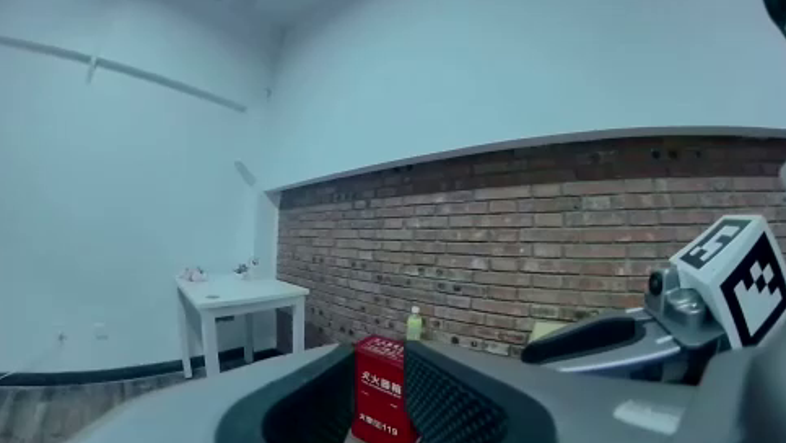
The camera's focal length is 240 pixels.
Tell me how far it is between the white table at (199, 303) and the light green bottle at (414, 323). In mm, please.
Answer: 919 millimetres
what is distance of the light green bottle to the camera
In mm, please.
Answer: 1011 millimetres
